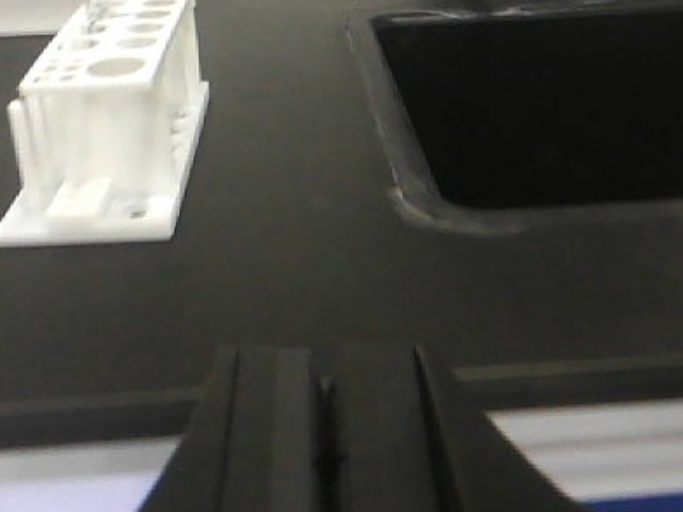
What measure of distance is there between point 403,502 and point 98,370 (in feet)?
1.059

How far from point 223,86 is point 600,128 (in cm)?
43.2

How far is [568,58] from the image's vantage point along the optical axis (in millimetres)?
876

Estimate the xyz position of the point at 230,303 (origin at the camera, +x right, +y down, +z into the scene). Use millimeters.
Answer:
(-55, 24, 435)

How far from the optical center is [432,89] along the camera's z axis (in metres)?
0.880

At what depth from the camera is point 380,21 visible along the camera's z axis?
0.846m

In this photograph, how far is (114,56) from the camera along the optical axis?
0.472 meters

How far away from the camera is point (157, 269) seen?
1.520ft

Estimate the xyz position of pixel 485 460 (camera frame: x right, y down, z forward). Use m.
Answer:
(0.015, 0.022, 0.095)

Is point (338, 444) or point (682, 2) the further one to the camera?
point (682, 2)

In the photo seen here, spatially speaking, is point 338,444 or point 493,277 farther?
point 493,277

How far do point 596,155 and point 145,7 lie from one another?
55.6 centimetres

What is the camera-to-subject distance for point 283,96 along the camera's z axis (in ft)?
2.199

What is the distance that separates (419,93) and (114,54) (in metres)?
0.460

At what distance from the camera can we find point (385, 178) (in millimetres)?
547

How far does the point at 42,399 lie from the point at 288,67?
42.3cm

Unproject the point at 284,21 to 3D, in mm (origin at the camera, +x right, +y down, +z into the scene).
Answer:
(-56, -233, 844)

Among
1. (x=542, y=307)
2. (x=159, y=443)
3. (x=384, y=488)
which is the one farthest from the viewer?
(x=542, y=307)

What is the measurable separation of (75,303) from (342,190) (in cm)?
17.8

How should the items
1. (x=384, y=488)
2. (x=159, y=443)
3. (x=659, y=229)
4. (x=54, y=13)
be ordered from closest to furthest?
(x=384, y=488)
(x=159, y=443)
(x=659, y=229)
(x=54, y=13)

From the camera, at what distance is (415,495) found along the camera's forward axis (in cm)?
9.6

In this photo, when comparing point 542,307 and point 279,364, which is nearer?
point 279,364

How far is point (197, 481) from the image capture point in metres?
0.093
